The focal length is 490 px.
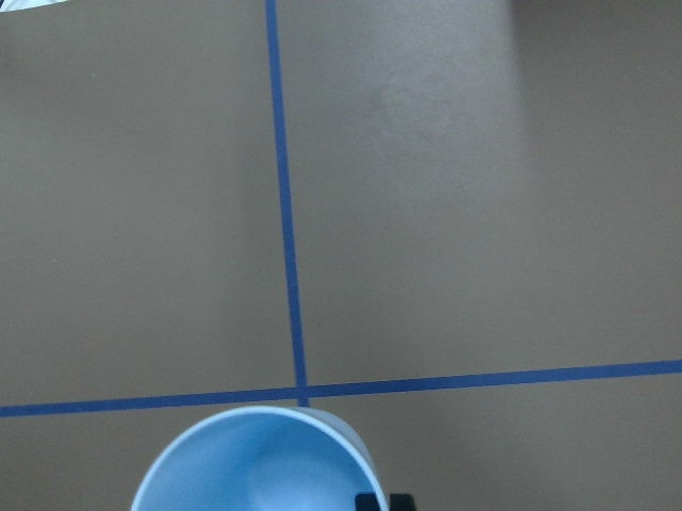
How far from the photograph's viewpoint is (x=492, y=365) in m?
0.41

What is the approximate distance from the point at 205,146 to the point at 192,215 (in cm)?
6.6

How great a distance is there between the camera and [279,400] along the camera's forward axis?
434 mm

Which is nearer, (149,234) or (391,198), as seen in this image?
(391,198)

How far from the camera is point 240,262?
449 millimetres

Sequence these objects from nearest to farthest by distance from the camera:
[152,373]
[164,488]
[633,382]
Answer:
[164,488]
[633,382]
[152,373]

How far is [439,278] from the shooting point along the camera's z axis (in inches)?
16.59

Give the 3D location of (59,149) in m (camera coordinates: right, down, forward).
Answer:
(-0.276, -0.104, 0.484)

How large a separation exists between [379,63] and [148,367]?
348 mm

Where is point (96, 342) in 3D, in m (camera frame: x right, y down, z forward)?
(-0.229, 0.082, 0.464)

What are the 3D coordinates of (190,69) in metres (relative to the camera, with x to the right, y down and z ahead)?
(-0.142, -0.177, 0.469)

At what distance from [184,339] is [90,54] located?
29.7cm

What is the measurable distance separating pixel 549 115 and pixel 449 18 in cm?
12.3

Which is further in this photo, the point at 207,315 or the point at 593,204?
the point at 207,315

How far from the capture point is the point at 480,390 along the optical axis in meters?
0.41

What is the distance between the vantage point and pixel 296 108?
17.76 inches

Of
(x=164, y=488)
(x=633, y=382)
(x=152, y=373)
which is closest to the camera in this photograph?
(x=164, y=488)

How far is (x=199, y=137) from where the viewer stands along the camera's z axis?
463 mm

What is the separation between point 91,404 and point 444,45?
1.509 ft

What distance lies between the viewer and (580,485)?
1.290ft

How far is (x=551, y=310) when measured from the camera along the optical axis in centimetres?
40.6

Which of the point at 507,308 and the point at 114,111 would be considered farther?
the point at 114,111

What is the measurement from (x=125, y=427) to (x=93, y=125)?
290 mm
